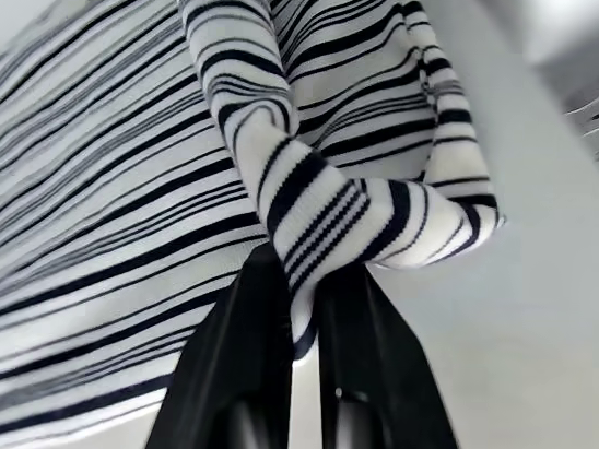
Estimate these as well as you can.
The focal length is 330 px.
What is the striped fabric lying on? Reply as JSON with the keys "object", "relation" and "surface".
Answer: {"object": "striped fabric", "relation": "on", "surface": "pale, plain surface"}
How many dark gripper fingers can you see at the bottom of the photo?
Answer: Two fingers
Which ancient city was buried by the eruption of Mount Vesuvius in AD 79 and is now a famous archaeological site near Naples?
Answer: Pompeii was buried by the eruption of Mount Vesuvius in AD 79.
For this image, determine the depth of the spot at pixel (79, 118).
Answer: 17.9cm
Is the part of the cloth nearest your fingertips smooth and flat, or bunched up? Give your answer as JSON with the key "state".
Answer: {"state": "bunched up"}
